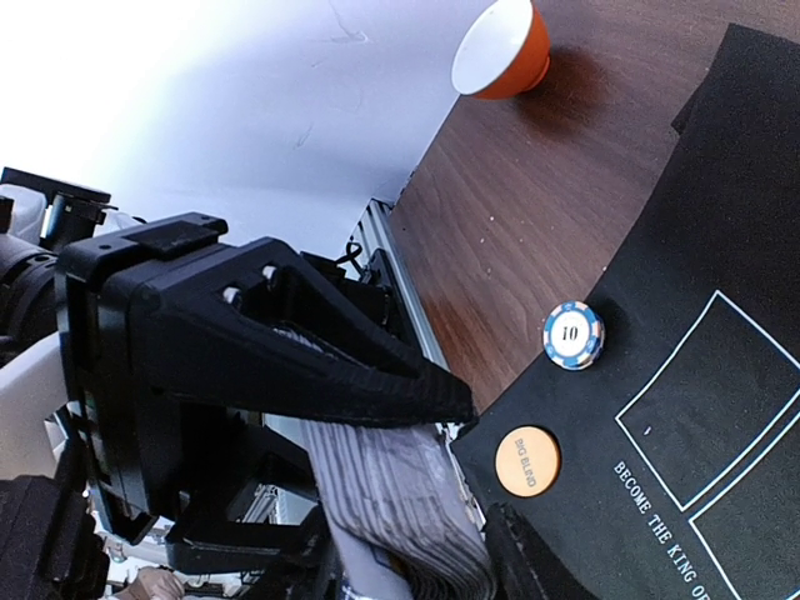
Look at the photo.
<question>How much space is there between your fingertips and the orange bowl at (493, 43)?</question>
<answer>43.3 cm</answer>
